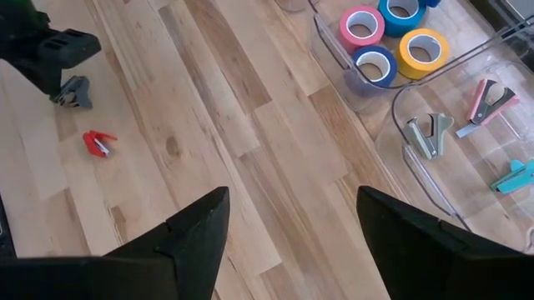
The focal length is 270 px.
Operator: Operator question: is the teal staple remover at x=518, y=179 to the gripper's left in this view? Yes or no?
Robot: No
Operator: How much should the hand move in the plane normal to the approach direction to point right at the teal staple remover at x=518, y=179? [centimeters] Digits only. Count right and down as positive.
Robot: (27.0, 8.3)
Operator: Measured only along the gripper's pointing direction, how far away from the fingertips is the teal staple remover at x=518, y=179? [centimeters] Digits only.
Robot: 17.7
